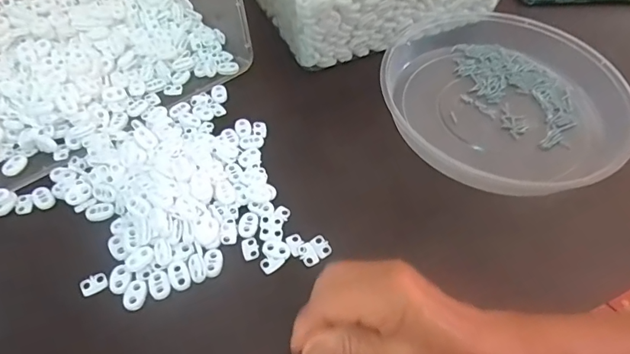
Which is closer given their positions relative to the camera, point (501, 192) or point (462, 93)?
point (501, 192)

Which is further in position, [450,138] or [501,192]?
[450,138]

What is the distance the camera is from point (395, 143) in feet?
1.388

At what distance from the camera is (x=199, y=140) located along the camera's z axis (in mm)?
415

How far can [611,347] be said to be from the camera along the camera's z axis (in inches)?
10.36

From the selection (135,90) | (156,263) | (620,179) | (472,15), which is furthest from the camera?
(472,15)

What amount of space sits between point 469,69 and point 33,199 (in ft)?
1.460

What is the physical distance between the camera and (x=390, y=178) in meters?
0.402

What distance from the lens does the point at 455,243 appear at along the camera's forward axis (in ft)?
1.219

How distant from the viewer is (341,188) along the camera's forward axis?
0.398 meters

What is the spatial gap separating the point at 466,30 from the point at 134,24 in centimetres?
40.0

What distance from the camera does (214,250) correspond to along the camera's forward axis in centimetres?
35.7

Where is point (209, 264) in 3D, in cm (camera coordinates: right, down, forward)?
(-8.1, 6.8, 35.0)

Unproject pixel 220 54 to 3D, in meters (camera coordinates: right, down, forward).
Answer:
(-0.102, -0.132, 0.489)

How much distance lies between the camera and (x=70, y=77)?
42.4 centimetres

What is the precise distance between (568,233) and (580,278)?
1.47 inches

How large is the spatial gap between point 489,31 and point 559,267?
0.328 m

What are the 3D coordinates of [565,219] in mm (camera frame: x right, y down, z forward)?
(212, 36, 382)

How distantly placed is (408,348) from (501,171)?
0.785ft

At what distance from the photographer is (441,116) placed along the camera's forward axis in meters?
0.457

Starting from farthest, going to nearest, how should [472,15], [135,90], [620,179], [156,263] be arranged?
[472,15] > [135,90] > [620,179] > [156,263]

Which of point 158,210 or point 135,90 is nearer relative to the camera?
point 158,210

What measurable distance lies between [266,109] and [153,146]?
117mm
